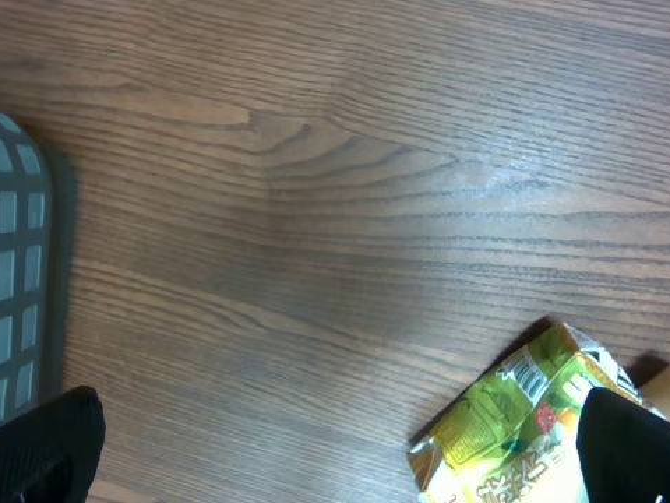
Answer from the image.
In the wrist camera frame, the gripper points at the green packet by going down.
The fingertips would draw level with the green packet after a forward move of 10.9 centimeters.
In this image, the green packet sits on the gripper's right.
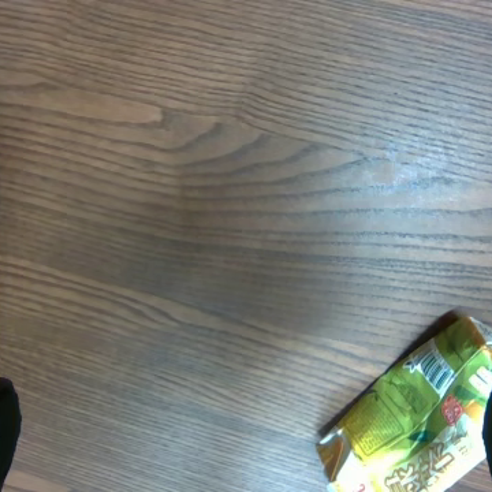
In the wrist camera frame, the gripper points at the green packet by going down.
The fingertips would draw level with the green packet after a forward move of 10.9 centimeters.
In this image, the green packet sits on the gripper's right.
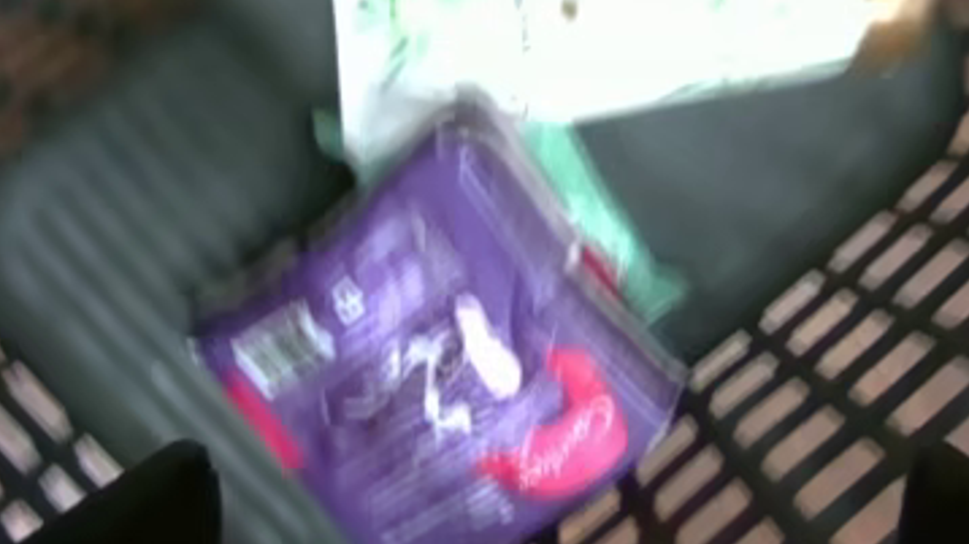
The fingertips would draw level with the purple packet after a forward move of 15.0 centimeters.
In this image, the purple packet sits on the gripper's left.
